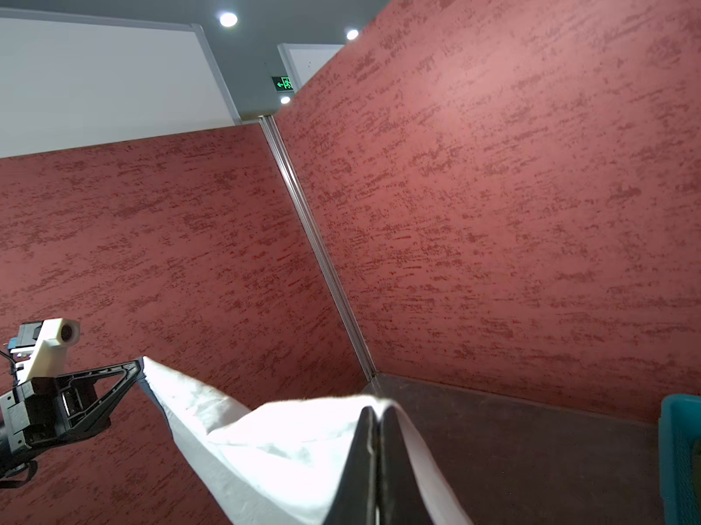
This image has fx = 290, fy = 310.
<question>Work out which of the spot at [80, 417] and the spot at [594, 166] is closer to the camera.</question>
<answer>It looks like the spot at [80, 417] is nearer.</answer>
<question>how far away is the spot at [699, 428] from the camera in this shot
Report lengths in cm.</question>
<answer>Approximately 46.5 cm.</answer>
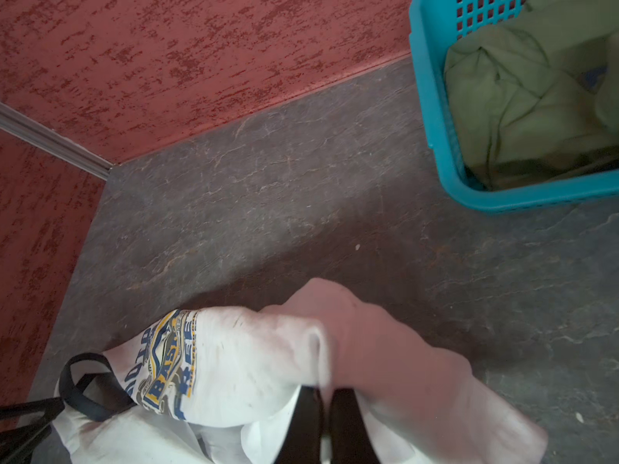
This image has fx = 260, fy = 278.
<question>Work out which of the spot at [489, 40] and the spot at [60, 446] is closer to the camera.</question>
<answer>It looks like the spot at [489, 40] is nearer.</answer>
<question>how far away is the spot at [169, 84] from the camera in this shot
Report lengths in cm.</question>
<answer>Approximately 49.7 cm.</answer>
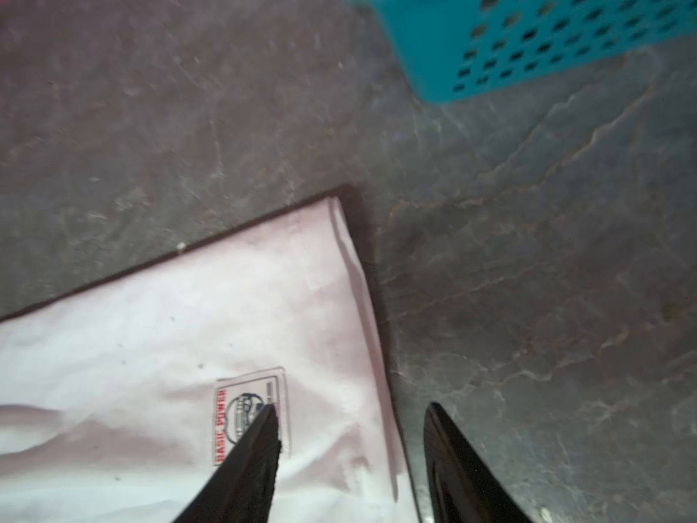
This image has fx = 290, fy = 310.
<question>Work out which of the spot at [282, 265] and the spot at [172, 204] is closer to the camera.</question>
<answer>It looks like the spot at [282, 265] is nearer.</answer>
<question>how far away is the spot at [172, 260] from the camera in this shot
Report lengths in cm.</question>
<answer>Approximately 17.9 cm.</answer>
